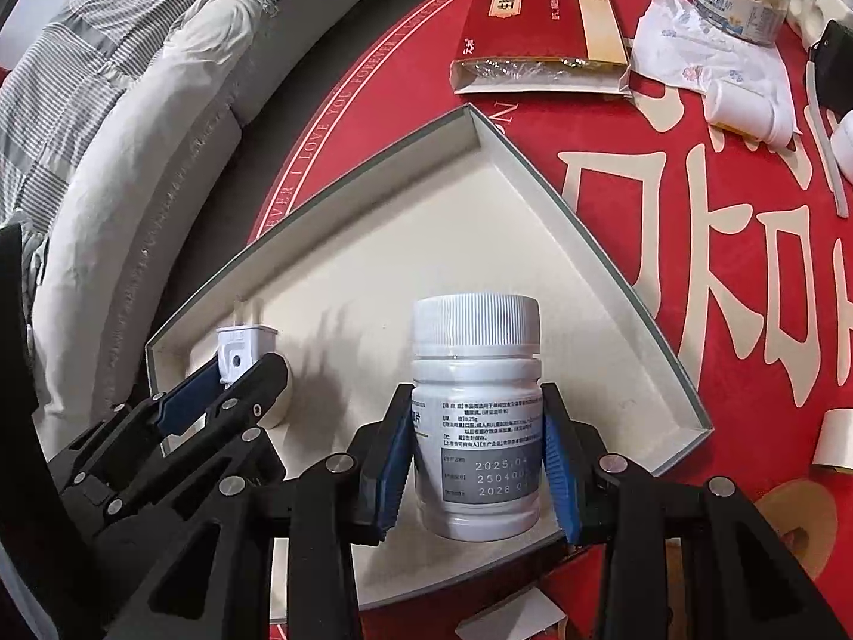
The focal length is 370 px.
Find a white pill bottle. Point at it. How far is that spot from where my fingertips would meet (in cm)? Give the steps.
Where the fingertips would meet: at (480, 401), depth: about 12.9 cm
White pill bottle: at (476, 416), depth: about 9.1 cm
Forward = object depth - fingertip depth = 9.1 - 12.9 = -3.8 cm
Right of the fingertips: about -0.1 cm
Down from the fingertips: about -0.7 cm
Straight-line distance = sqrt(forward^2 + right^2 + down^2) = sqrt((-3.8)^2 + (-0.1)^2 + (-0.7)^2) = 3.9 cm
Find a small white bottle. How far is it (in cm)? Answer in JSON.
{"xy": [748, 109], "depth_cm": 16.5}
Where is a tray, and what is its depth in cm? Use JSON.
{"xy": [414, 249], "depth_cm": 20.3}
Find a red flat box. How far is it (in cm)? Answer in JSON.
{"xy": [545, 16], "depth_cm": 22.7}
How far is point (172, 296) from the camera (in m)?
0.79
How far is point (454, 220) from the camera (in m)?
0.20
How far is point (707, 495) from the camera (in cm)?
6.0
